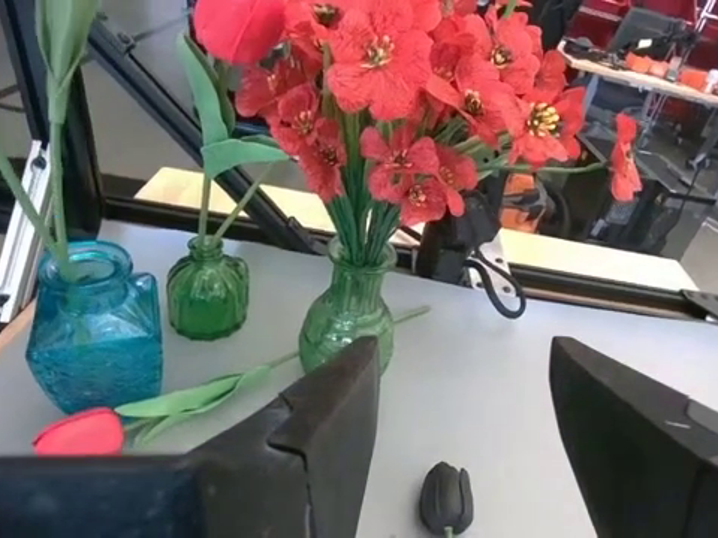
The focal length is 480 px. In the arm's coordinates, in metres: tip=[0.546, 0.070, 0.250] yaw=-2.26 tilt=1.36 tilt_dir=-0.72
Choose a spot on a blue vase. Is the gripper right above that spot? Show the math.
Blue vase: at (91, 329)
Going straight down, the gripper lands: below the image
Error right in the image ~ -0.183 m
Error up in the image ~ 0.133 m
Image right, in the arm's axes = (cos(yaw), sin(yaw)) = (cos(-2.26), sin(-2.26)) = (-0.636, -0.772)
Image up, in the arm's axes = (-sin(yaw), cos(yaw)) = (0.772, -0.636)
Move = error right * image right + error up * image up = -0.183 * (-0.636, -0.772) + 0.133 * (0.772, -0.636) = (0.219, 0.057) m
Target = tip + move = (0.546, 0.070) + (0.219, 0.057) = (0.765, 0.127) m
Length of the move = sqrt(0.219**2 + 0.057**2) = 0.226 m
Lined up (within 0.02 m)? 0.226 >= 0.02, so no
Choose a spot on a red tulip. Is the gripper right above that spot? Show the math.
Red tulip: at (80, 434)
Going straight down, the gripper lands: below the image
Error right in the image ~ -0.189 m
Error up in the image ~ 0.108 m
Image right, in the arm's axes = (cos(yaw), sin(yaw)) = (cos(-2.26), sin(-2.26)) = (-0.636, -0.772)
Image up, in the arm's axes = (-sin(yaw), cos(yaw)) = (0.772, -0.636)
Move = error right * image right + error up * image up = -0.189 * (-0.636, -0.772) + 0.108 * (0.772, -0.636) = (0.204, 0.077) m
Target = tip + move = (0.546, 0.070) + (0.204, 0.077) = (0.750, 0.147) m
Length of the move = sqrt(0.204**2 + 0.077**2) = 0.218 m
Lined up (within 0.02 m)? 0.218 >= 0.02, so no
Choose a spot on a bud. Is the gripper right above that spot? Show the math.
Bud: at (448, 498)
Going straight down, the gripper lands: below the image
Error right in the image ~ 0.043 m
Error up in the image ~ 0.105 m
Image right, in the arm's axes = (cos(yaw), sin(yaw)) = (cos(-2.26), sin(-2.26)) = (-0.636, -0.772)
Image up, in the arm's axes = (-sin(yaw), cos(yaw)) = (0.772, -0.636)
Move = error right * image right + error up * image up = 0.043 * (-0.636, -0.772) + 0.105 * (0.772, -0.636) = (0.054, -0.100) m
Target = tip + move = (0.546, 0.070) + (0.054, -0.100) = (0.600, -0.030) m
Length of the move = sqrt(0.054**2 + (-0.100)**2) = 0.114 m
Lined up (within 0.02 m)? 0.114 >= 0.02, so no
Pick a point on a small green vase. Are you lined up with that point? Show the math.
Small green vase: at (207, 292)
Going straight down, the gripper lands: below the image
Error right in the image ~ -0.159 m
Error up in the image ~ 0.239 m
Image right, in the arm's axes = (cos(yaw), sin(yaw)) = (cos(-2.26), sin(-2.26)) = (-0.636, -0.772)
Image up, in the arm's axes = (-sin(yaw), cos(yaw)) = (0.772, -0.636)
Move = error right * image right + error up * image up = -0.159 * (-0.636, -0.772) + 0.239 * (0.772, -0.636) = (0.286, -0.029) m
Target = tip + move = (0.546, 0.070) + (0.286, -0.029) = (0.832, 0.041) m
Length of the move = sqrt(0.286**2 + (-0.029)**2) = 0.287 m
Lined up (within 0.02 m)? 0.287 >= 0.02, so no
